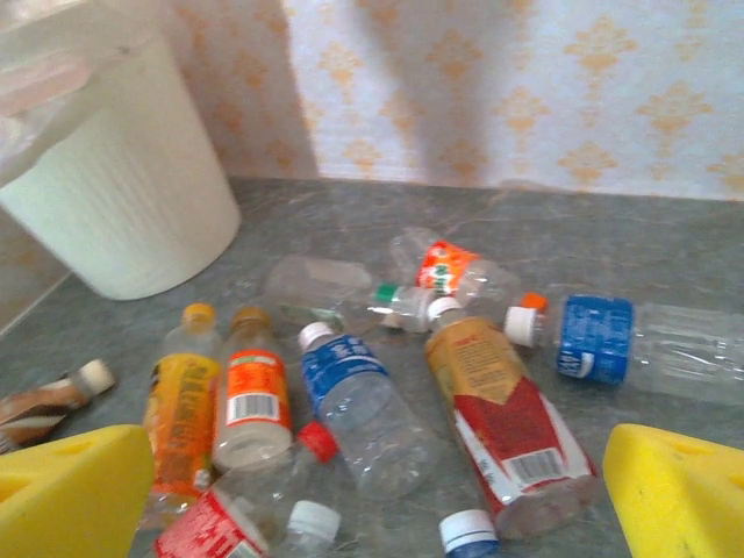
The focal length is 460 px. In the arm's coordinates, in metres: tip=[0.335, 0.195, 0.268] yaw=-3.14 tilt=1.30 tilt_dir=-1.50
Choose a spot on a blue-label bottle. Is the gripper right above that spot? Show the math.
Blue-label bottle: at (355, 390)
Spot straight below the gripper: below the image
Gap right in the image ≈ -0.061 m
Gap up in the image ≈ 0.143 m
Image right, in the arm's axes = (cos(yaw), sin(yaw)) = (cos(-3.14), sin(-3.14)) = (-1.000, -0.002)
Image up, in the arm's axes = (-sin(yaw), cos(yaw)) = (0.002, -1.000)
Move = gap right × image right + gap up × image up = -0.061 × (-1.000, -0.002) + 0.143 × (0.002, -1.000) = (0.061, -0.143) m
Target = tip + move = (0.335, 0.195) + (0.061, -0.143) = (0.396, 0.052) m
Distance to move = √(0.061² + (-0.143)²) = 0.155 m
Lined up (within 0.02 m)? 0.155 ≥ 0.02, so no
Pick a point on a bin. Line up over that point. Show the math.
Bin: at (116, 198)
Spot straight below the gripper: below the image
Gap right in the image ≈ -0.286 m
Gap up in the image ≈ 0.334 m
Image right, in the arm's axes = (cos(yaw), sin(yaw)) = (cos(-3.14), sin(-3.14)) = (-1.000, -0.002)
Image up, in the arm's axes = (-sin(yaw), cos(yaw)) = (0.002, -1.000)
Move = gap right × image right + gap up × image up = -0.286 × (-1.000, -0.002) + 0.334 × (0.002, -1.000) = (0.287, -0.333) m
Target = tip + move = (0.335, 0.195) + (0.287, -0.333) = (0.622, -0.138) m
Distance to move = √(0.287² + (-0.333)²) = 0.440 m
Already lined up (within 0.02 m)? 0.440 ≥ 0.02, so no
